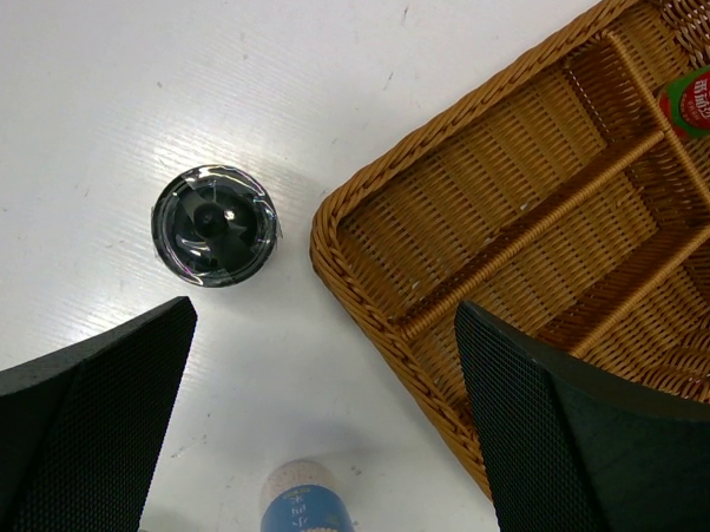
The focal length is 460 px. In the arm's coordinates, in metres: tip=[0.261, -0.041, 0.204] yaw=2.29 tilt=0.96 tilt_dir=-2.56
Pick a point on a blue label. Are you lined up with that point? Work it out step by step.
Blue label: at (307, 507)
Going straight down, the gripper lands at: (283, 292)
Gap right in the picture ~ 0.013 m
Gap up in the picture ~ -0.128 m
Picture right, in the arm's axes = (cos(yaw), sin(yaw)) = (cos(2.29), sin(2.29)) = (-0.659, 0.752)
Picture up, in the arm's axes = (-sin(yaw), cos(yaw)) = (-0.752, -0.659)
Move = gap right * picture right + gap up * picture up = 0.013 * (-0.659, 0.752) + (-0.128) * (-0.752, -0.659) = (0.088, 0.094) m
New position = tip + move = (0.261, -0.041) + (0.088, 0.094) = (0.349, 0.053) m
Distance to move = sqrt(0.088**2 + 0.094**2) = 0.129 m
Lined up (within 0.02 m)? 0.129 >= 0.02, so no
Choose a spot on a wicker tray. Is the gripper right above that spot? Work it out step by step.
Wicker tray: at (545, 169)
Going straight down, the gripper lands at: (283, 292)
Gap right in the picture ~ 0.207 m
Gap up in the picture ~ 0.100 m
Picture right, in the arm's axes = (cos(yaw), sin(yaw)) = (cos(2.29), sin(2.29)) = (-0.659, 0.752)
Picture up, in the arm's axes = (-sin(yaw), cos(yaw)) = (-0.752, -0.659)
Move = gap right * picture right + gap up * picture up = 0.207 * (-0.659, 0.752) + 0.100 * (-0.752, -0.659) = (-0.212, 0.090) m
New position = tip + move = (0.261, -0.041) + (-0.212, 0.090) = (0.049, 0.049) m
Distance to move = sqrt((-0.212)**2 + 0.090**2) = 0.230 m
Lined up (within 0.02 m)? 0.230 >= 0.02, so no
